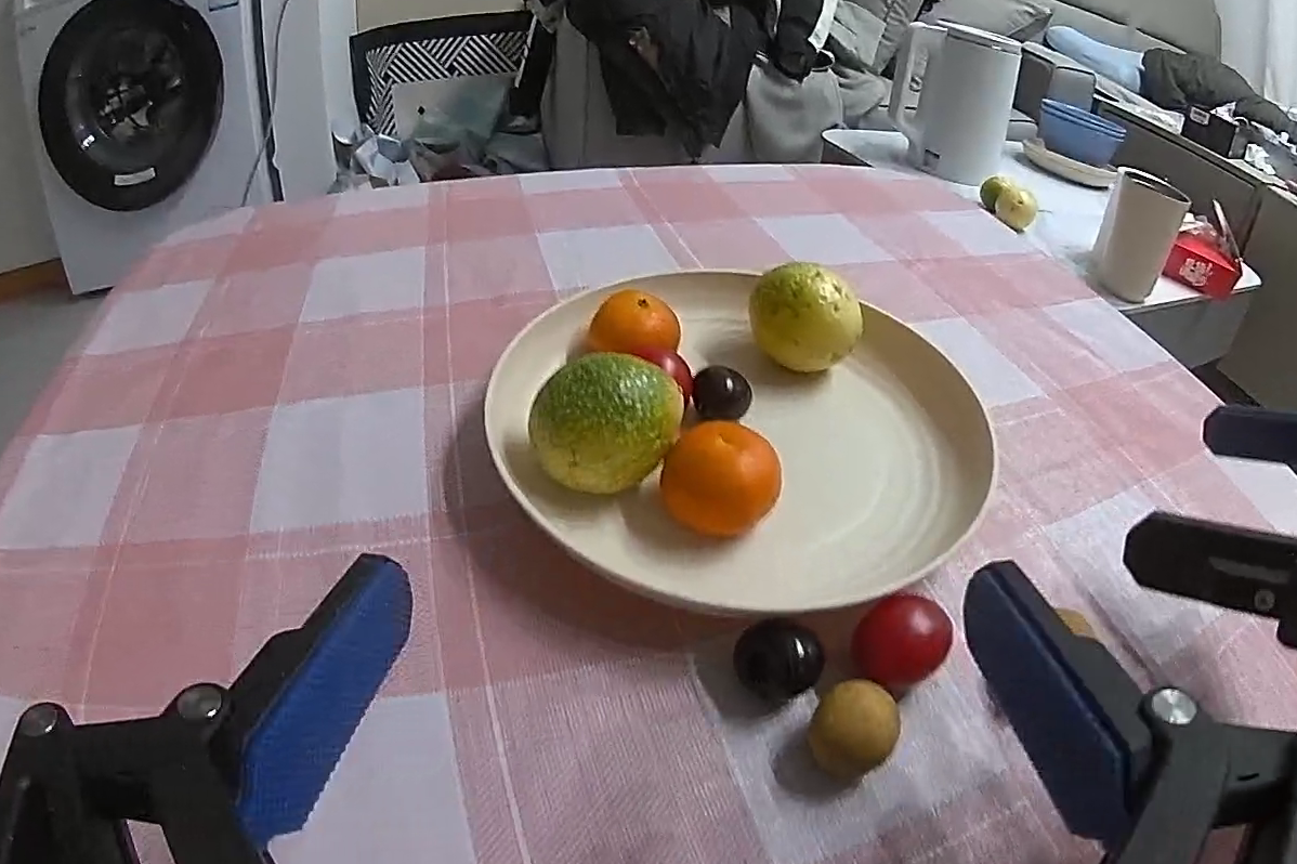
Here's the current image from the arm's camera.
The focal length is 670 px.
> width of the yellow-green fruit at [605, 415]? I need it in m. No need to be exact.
0.06
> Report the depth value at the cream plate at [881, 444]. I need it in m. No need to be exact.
0.32
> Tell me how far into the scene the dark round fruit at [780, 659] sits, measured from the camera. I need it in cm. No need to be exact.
20
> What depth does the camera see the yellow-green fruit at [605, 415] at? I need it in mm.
252
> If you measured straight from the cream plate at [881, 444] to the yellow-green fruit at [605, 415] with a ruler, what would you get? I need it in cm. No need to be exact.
15
